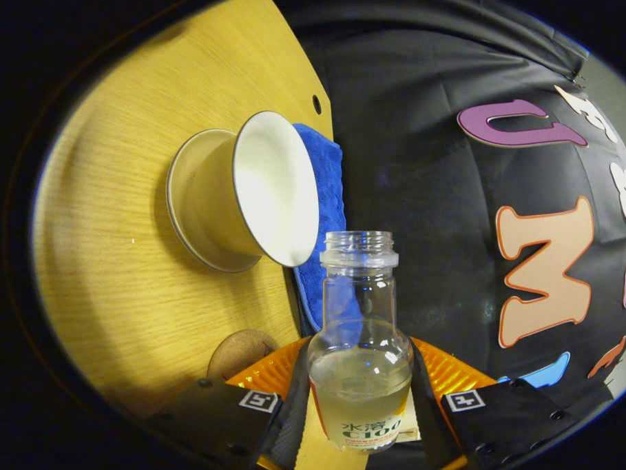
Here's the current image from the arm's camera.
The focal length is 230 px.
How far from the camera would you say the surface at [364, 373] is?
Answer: Its depth is about 8.6 cm.
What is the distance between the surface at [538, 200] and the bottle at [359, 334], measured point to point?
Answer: I'd say 56.1 cm.
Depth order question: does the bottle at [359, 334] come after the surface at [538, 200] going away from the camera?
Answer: No.
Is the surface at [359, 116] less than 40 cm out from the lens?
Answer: No.
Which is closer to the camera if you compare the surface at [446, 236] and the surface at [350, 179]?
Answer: I'd say the surface at [446, 236].
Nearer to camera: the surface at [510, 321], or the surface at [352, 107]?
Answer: The surface at [510, 321] is nearer the lens.
